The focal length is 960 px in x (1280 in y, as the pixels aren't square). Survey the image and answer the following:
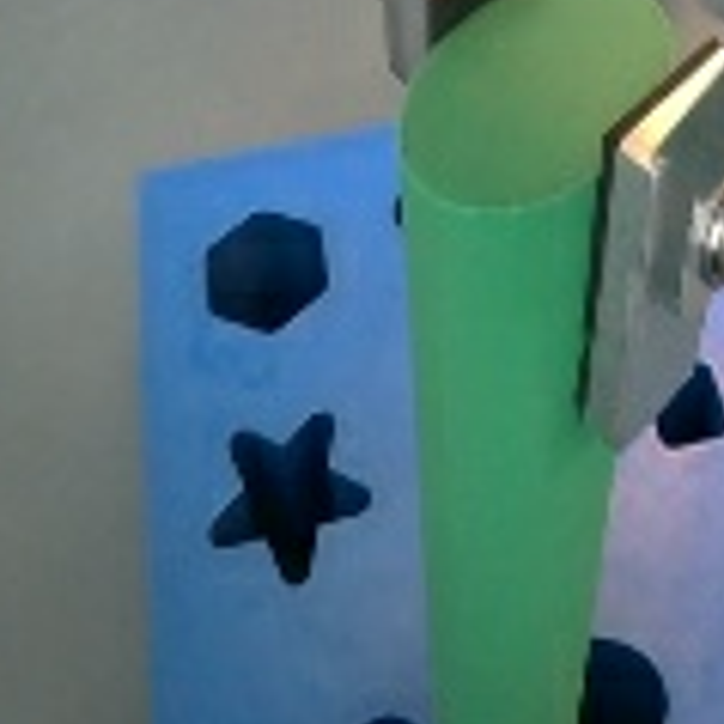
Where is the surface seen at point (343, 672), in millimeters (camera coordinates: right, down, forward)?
(-5, 63, 255)

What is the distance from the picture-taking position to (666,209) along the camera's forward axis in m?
0.111

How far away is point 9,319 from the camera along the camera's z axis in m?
0.402

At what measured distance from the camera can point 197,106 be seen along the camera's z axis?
0.459m

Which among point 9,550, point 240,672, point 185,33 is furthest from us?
point 185,33

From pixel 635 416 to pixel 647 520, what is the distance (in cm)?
14.2

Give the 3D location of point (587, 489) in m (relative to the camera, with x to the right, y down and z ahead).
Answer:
(0.038, 0.016, 0.155)

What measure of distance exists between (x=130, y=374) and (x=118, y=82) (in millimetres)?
137

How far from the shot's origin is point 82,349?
1.282 ft

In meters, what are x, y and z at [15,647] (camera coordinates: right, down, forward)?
(-0.114, 0.072, 0.328)

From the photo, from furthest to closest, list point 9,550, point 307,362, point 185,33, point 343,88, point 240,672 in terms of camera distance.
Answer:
point 185,33 > point 343,88 > point 9,550 > point 307,362 > point 240,672

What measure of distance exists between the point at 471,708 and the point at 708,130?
109 millimetres

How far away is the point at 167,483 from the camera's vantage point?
0.291 m

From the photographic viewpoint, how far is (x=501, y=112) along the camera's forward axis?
0.123 meters

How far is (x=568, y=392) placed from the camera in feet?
0.454

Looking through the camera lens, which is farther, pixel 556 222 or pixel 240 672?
pixel 240 672

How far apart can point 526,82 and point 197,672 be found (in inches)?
6.85

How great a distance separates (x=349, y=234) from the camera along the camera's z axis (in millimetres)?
337

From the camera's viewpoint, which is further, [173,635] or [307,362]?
[307,362]

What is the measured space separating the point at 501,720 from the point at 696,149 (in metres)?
0.109

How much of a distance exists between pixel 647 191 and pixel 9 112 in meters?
0.411

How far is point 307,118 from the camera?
44.9 cm

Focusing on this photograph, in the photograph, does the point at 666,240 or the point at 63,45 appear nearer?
the point at 666,240
